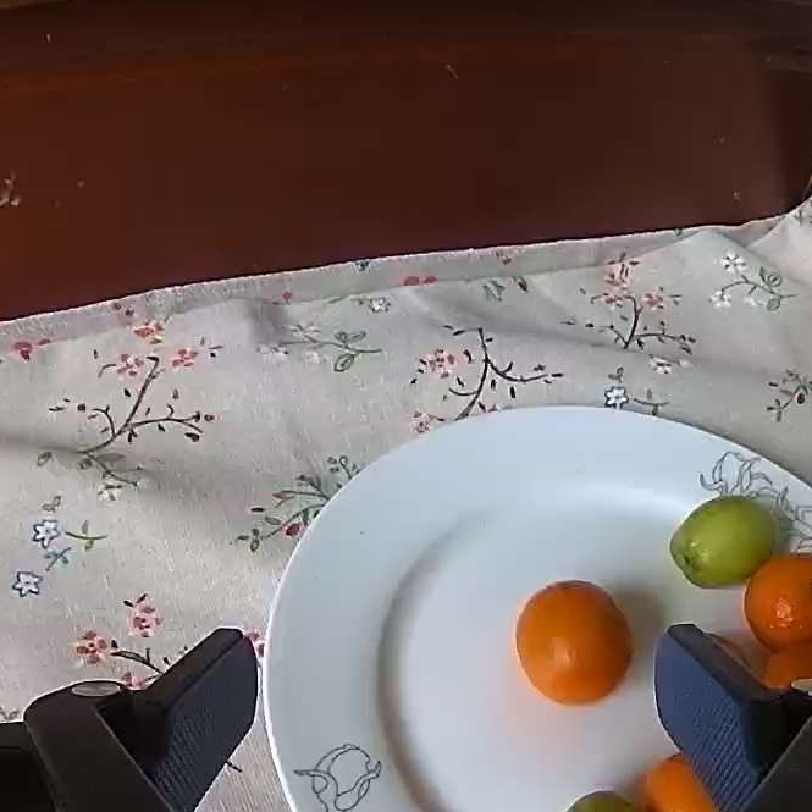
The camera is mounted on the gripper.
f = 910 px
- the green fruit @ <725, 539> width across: 3.3 cm.
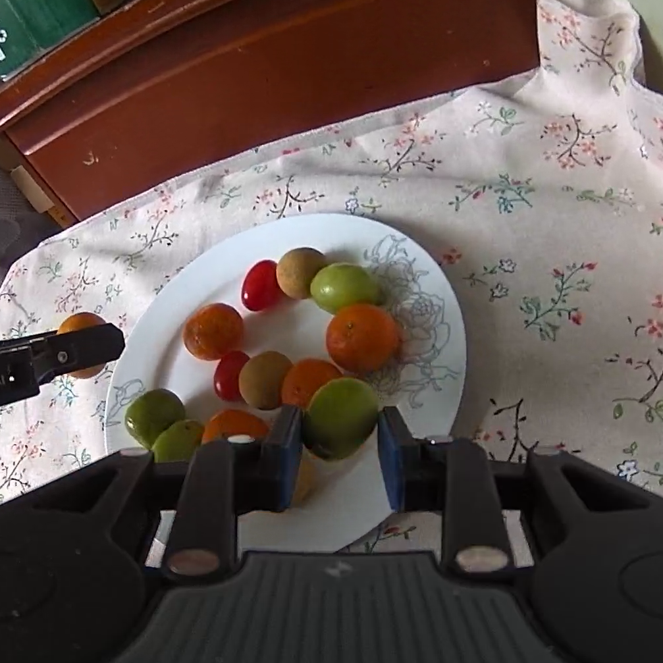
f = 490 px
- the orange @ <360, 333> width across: 3.3 cm.
